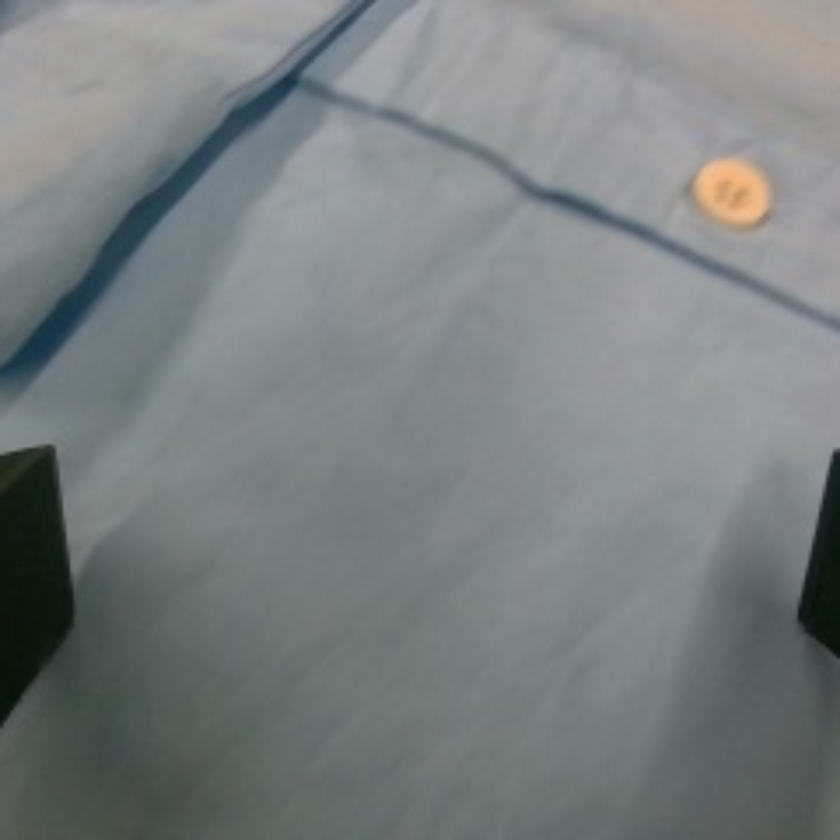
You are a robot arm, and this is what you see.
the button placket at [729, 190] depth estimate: 21.8 cm
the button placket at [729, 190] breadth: 2.3 cm
